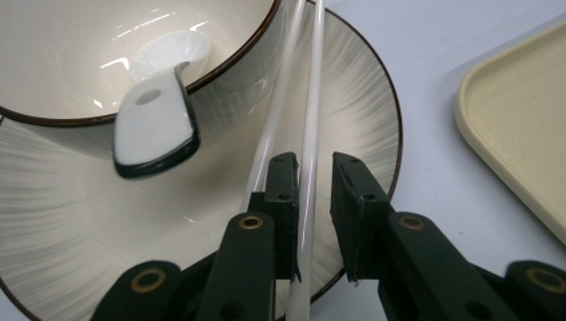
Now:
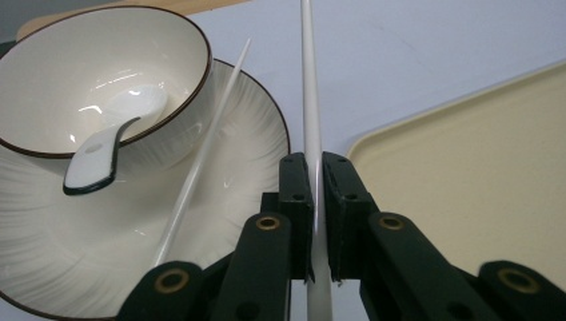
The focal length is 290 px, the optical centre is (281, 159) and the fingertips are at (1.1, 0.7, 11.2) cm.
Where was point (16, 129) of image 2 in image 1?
[22, 92]
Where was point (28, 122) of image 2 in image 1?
[37, 83]
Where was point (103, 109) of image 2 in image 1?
[131, 62]
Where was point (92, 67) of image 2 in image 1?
[110, 6]
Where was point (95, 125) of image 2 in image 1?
[124, 84]
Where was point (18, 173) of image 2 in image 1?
[36, 160]
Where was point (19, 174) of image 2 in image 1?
[38, 161]
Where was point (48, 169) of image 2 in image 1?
[75, 146]
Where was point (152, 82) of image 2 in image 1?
[189, 24]
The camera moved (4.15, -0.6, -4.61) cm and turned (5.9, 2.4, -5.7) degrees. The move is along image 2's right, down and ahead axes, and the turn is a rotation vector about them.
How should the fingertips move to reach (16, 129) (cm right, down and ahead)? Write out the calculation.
Match in image 1: (22, 92)
Lens distortion: small
With the camera's turn undone = (22, 92) rotated by (-5.9, -2.4, 5.7) degrees = (12, 95)
Parallax in y = 95 - 129 = -34 px
Pixels from centre = 95 - 159 = -64 px
Depth = (focal length * move down - pixels from centre * move ahead) / parallax = (290 * (-0.6) - (-64) * (-4.61)) / (-34) = (-174 - 295.04) / (-34) = -469.04 / (-34) = 13.8 cm
Right of the camera ~ -12.8 cm
Down from the camera ~ -1.5 cm
Offset = (right, down, depth) - fingertips = (-12.8, -1.5, 13.8) - (1.1, 0.7, 11.2) = (-13.9, -2.2, 2.6) cm
Between the fingers? no
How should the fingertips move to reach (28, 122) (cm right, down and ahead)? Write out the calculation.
Match in image 1: (37, 83)
Lens distortion: small
With the camera's turn undone = (37, 83) rotated by (-5.9, -2.4, 5.7) degrees = (30, 88)
Parallax in y = 88 - 122 = -34 px
Pixels from centre = 88 - 159 = -71 px
Depth = (focal length * move down - pixels from centre * move ahead) / parallax = (290 * (-0.6) - (-71) * (-4.61)) / (-34) = (-174 - 327.31) / (-34) = -501.31 / (-34) = 14.7 cm
Right of the camera ~ -13.0 cm
Down from the camera ~ -1.9 cm
Offset = (right, down, depth) - fingertips = (-13.0, -1.9, 14.7) - (1.1, 0.7, 11.2) = (-14.1, -2.6, 3.5) cm
Between the fingers? no
